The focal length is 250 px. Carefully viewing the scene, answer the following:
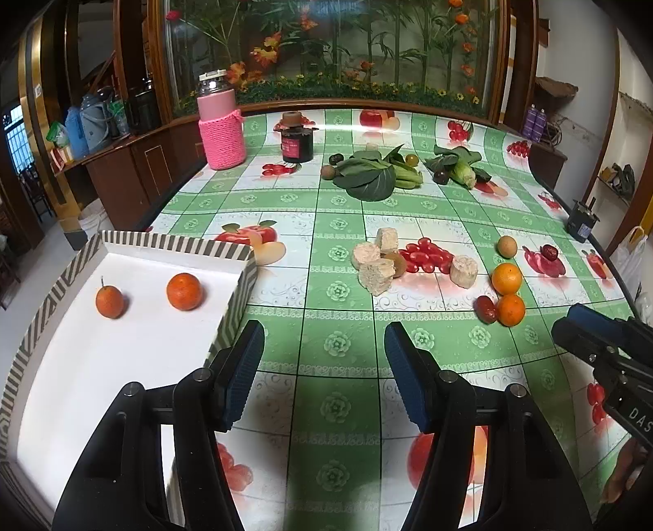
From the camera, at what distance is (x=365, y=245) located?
0.778ft

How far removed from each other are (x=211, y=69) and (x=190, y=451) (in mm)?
1449

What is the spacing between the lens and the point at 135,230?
0.284 metres

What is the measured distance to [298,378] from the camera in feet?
0.546

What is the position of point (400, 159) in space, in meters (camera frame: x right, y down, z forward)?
(0.121, -0.173, 0.377)

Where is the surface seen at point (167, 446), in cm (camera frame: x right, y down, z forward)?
(-10.9, 12.5, 11.4)

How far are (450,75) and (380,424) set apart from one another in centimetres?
154.9

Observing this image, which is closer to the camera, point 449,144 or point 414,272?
point 414,272

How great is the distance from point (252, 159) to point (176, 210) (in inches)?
7.53

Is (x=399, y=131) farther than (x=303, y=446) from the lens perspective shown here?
Yes

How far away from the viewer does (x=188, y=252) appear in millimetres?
223

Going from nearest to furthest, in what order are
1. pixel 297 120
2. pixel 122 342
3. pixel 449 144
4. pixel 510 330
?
1. pixel 122 342
2. pixel 510 330
3. pixel 297 120
4. pixel 449 144

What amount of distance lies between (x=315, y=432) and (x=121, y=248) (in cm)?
28.8

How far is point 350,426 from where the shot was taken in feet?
0.462

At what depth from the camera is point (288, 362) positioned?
0.176m

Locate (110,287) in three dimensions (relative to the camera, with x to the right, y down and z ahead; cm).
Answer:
(-20.4, 2.0, 17.3)

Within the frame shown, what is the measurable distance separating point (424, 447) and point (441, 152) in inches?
18.05

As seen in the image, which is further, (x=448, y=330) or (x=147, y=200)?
(x=147, y=200)

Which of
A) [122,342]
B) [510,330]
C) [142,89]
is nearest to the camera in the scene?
[122,342]

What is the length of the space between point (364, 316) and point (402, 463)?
0.121 m

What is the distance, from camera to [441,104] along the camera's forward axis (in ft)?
3.428

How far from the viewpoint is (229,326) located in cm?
17.1

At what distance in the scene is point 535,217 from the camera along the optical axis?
33.3 cm
